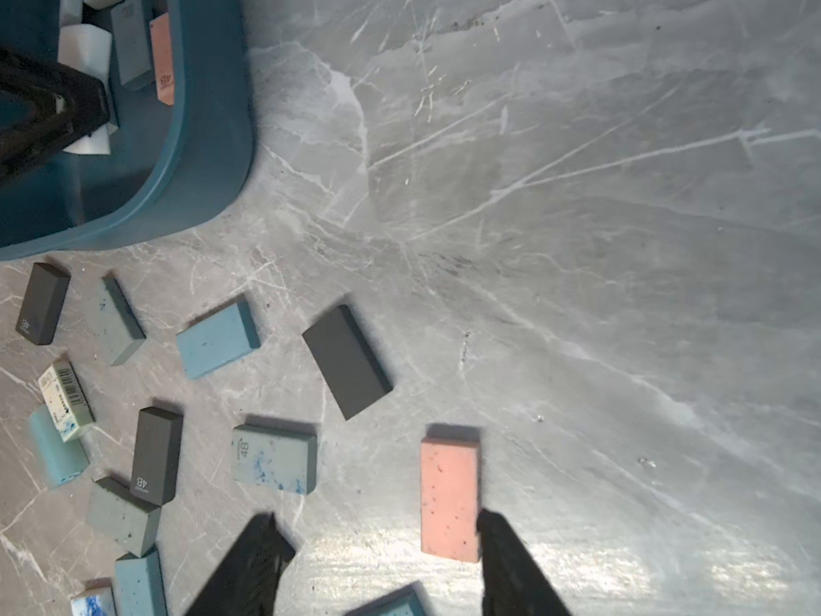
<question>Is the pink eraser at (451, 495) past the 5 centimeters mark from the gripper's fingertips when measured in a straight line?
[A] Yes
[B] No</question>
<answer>A</answer>
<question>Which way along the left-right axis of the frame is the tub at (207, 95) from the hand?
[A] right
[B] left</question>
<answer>B</answer>
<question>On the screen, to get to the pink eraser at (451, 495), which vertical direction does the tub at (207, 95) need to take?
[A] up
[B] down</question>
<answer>B</answer>
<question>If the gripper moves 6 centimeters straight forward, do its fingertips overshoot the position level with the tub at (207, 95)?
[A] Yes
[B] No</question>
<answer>B</answer>
